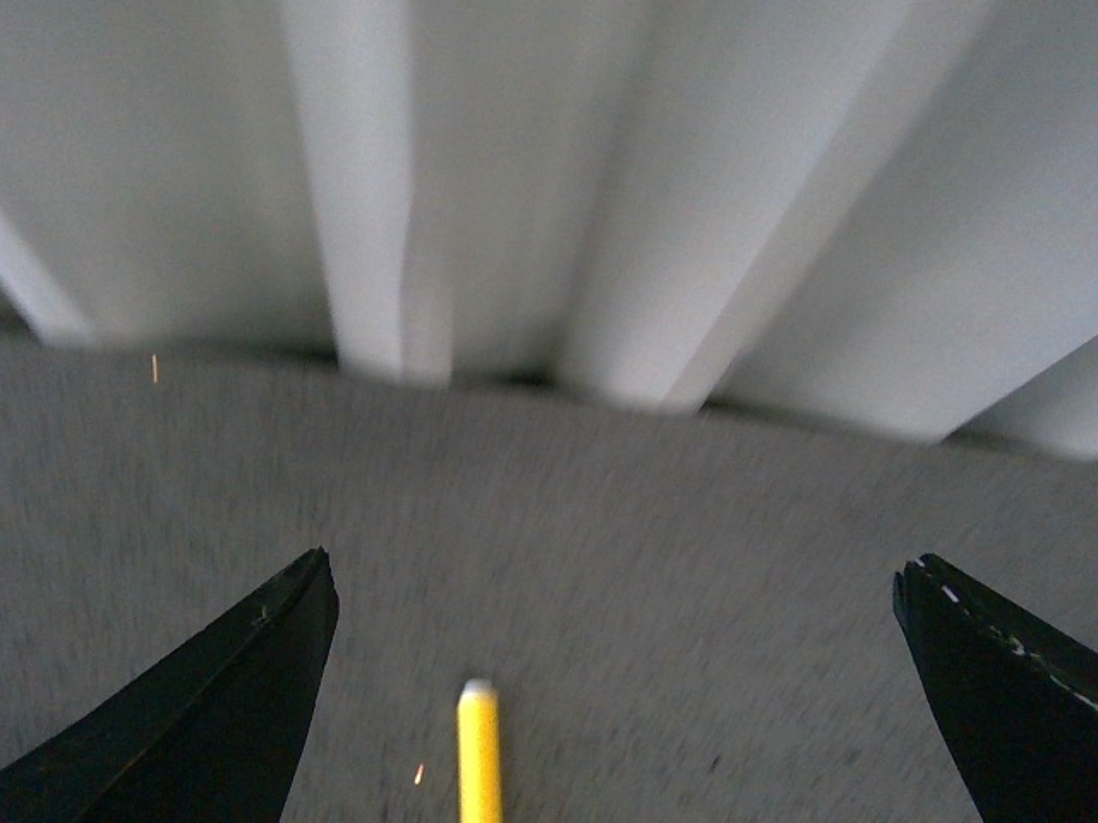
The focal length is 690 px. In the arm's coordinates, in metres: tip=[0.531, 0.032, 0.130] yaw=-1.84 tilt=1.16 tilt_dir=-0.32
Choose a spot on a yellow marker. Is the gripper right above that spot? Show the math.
Yellow marker: at (477, 707)
Going straight down, the gripper lands at: (493, 791)
Error right in the image ≈ -0.009 m
Error up in the image ≈ 0.032 m
Image right, in the arm's axes = (cos(yaw), sin(yaw)) = (cos(-1.84), sin(-1.84)) = (-0.266, -0.964)
Image up, in the arm's axes = (-sin(yaw), cos(yaw)) = (0.964, -0.266)
Move = error right · image right + error up · image up = -0.009 · (-0.266, -0.964) + 0.032 · (0.964, -0.266) = (0.033, 0.000) m
Goal = tip + move = (0.531, 0.032) + (0.033, 0.000) = (0.564, 0.032) m
Distance to move = √(0.033² + 0.000²) = 0.033 m
Lined up (within 0.02 m)? 0.033 ≥ 0.02, so no
